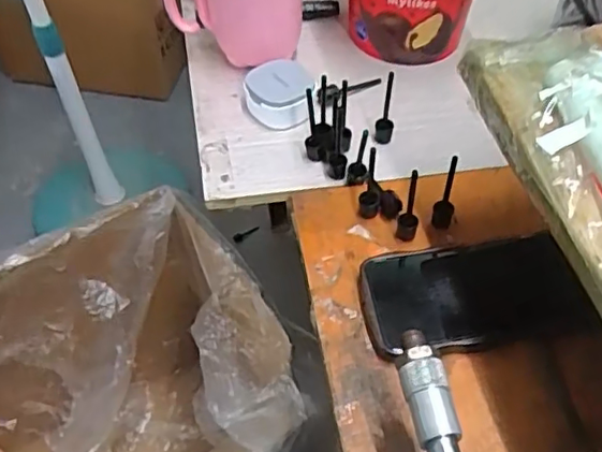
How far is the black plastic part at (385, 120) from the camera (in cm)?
49.3
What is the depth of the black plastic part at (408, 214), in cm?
44.5
